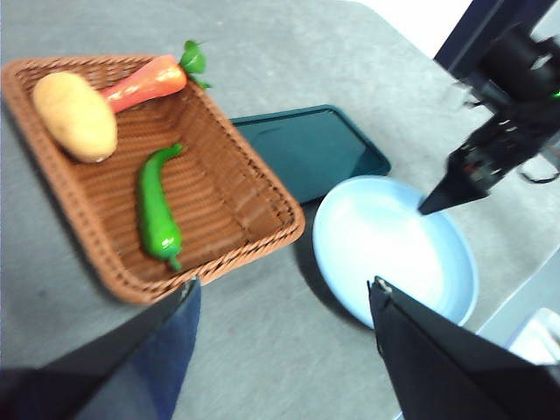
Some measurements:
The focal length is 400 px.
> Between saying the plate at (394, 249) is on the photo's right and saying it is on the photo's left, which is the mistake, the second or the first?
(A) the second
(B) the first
(A)
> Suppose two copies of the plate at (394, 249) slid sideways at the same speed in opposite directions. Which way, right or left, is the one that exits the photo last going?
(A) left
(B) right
(A)
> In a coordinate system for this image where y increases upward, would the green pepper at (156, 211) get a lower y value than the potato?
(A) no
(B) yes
(B)
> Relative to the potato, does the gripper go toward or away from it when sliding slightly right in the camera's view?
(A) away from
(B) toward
(A)
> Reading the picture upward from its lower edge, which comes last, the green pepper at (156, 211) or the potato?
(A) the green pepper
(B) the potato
(B)
